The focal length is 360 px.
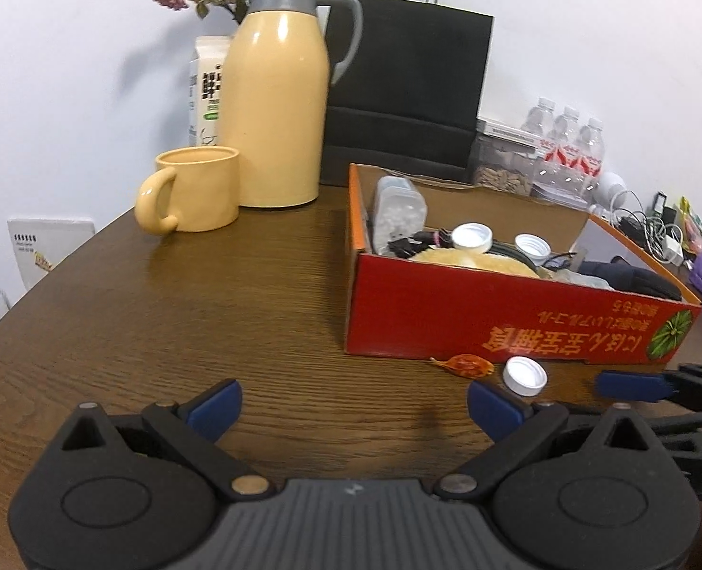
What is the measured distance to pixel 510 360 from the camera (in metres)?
0.215

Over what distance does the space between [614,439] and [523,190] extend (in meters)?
0.538

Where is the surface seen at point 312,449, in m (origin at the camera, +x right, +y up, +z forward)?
(-0.019, -0.079, 0.158)

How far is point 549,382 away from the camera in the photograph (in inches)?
8.36

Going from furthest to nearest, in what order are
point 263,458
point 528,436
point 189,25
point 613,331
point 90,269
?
point 189,25, point 90,269, point 613,331, point 263,458, point 528,436

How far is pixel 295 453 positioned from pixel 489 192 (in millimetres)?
356

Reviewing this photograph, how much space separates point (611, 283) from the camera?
0.244 meters

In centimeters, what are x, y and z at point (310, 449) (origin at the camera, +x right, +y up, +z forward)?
(-2.0, -7.9, 15.8)

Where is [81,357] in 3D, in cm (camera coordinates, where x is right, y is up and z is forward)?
(-17.6, -4.6, 18.0)

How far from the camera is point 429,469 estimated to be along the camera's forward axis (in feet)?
0.503

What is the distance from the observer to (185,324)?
0.736ft

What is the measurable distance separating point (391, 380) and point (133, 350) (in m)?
0.166

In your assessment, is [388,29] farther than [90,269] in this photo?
Yes

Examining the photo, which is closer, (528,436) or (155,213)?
(528,436)

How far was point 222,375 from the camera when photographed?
192mm

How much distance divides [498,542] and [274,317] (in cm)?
21.9

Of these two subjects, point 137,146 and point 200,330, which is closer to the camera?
point 200,330

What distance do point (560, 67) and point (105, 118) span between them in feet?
3.159

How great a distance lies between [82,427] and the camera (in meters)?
0.069

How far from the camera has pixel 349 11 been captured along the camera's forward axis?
0.424m

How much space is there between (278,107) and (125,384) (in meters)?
0.328

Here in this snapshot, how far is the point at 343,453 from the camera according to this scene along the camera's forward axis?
0.158m

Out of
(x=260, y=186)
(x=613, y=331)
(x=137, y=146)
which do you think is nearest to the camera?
(x=613, y=331)
